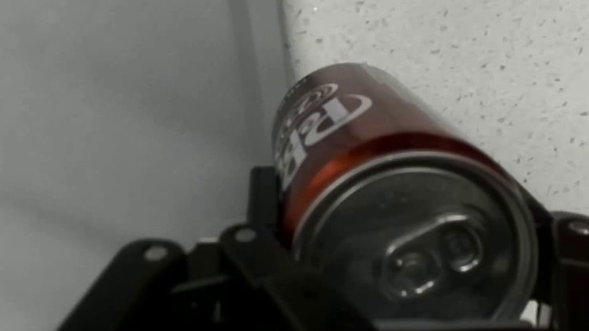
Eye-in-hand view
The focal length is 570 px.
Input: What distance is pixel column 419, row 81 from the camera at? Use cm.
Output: 24.9
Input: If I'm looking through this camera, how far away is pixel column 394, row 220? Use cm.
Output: 13.9
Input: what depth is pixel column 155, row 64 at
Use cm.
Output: 23.4
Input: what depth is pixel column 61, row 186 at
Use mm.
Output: 255
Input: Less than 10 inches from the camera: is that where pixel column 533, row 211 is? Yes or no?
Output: yes
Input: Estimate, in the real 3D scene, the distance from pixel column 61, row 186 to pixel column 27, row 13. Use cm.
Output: 7.9
